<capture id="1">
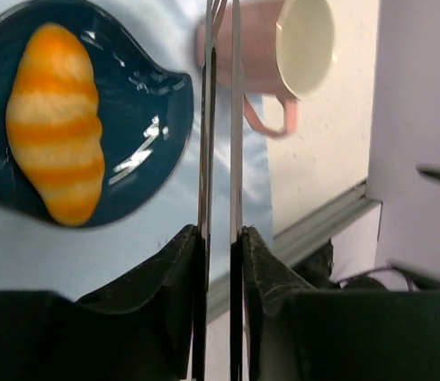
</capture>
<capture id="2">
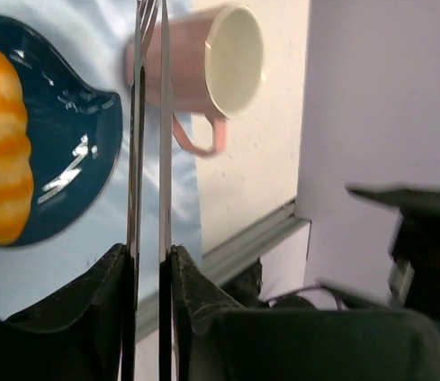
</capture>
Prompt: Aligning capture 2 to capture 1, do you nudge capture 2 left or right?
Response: right

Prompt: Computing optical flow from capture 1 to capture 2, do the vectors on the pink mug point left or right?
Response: left

